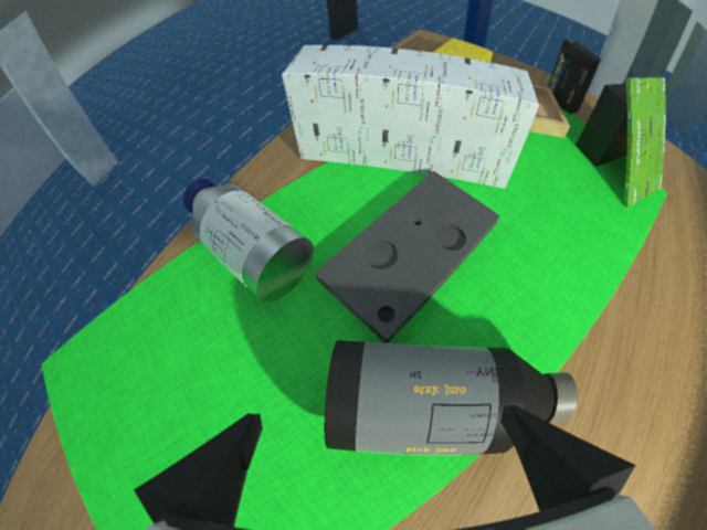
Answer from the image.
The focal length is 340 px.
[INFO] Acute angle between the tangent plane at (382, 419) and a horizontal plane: 25 deg
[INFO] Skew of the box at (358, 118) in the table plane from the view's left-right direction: 12 deg
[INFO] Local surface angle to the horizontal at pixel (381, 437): 46 deg
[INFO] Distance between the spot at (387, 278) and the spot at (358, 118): 12.6 centimeters
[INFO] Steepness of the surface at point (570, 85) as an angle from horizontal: 90 deg
